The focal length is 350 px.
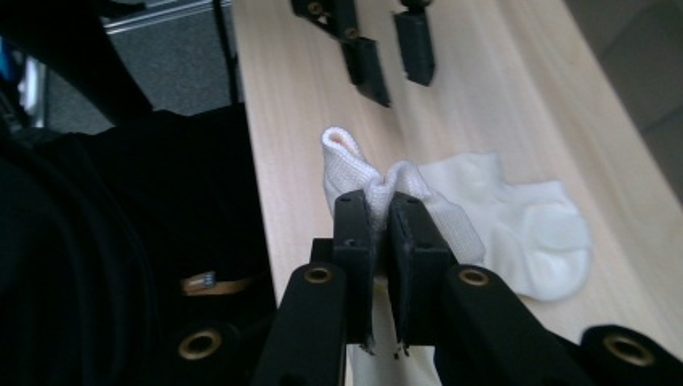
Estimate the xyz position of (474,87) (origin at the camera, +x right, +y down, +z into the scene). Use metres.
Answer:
(0.095, -0.075, 0.249)

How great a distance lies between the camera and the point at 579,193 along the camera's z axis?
0.22m

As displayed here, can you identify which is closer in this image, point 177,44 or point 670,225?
point 670,225

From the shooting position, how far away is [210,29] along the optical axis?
1125 millimetres

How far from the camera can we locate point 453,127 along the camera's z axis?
243mm

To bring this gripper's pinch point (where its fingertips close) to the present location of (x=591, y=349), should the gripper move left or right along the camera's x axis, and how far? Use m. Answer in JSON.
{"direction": "right", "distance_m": 0.031}

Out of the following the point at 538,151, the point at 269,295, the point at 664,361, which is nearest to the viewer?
the point at 664,361

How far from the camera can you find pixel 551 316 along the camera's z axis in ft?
0.67

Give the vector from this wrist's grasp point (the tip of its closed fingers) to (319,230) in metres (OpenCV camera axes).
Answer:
(-0.023, 0.019, 0.120)

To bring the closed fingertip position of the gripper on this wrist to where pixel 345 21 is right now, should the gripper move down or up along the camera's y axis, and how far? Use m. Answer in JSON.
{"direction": "up", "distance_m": 0.093}

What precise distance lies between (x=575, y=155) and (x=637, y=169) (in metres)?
0.04

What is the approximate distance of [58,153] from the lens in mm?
326

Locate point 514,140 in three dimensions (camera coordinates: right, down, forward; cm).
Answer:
(11.7, -3.5, 23.5)

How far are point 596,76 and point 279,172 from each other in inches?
9.07

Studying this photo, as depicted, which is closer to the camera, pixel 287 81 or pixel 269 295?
pixel 287 81

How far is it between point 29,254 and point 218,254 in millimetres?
131

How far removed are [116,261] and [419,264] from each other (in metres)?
0.28

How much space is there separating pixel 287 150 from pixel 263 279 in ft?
0.48

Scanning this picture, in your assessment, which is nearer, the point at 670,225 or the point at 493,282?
the point at 493,282

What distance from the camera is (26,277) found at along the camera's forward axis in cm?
23.7

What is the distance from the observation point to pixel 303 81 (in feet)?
0.87

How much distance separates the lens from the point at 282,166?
249 millimetres

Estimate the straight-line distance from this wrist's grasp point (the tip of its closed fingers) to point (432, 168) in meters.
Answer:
0.14

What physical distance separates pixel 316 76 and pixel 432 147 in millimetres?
103

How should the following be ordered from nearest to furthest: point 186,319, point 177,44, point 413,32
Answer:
point 413,32 < point 186,319 < point 177,44

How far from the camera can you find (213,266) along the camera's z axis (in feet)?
1.05

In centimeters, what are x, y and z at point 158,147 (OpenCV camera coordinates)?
(-18.5, -4.6, 35.4)
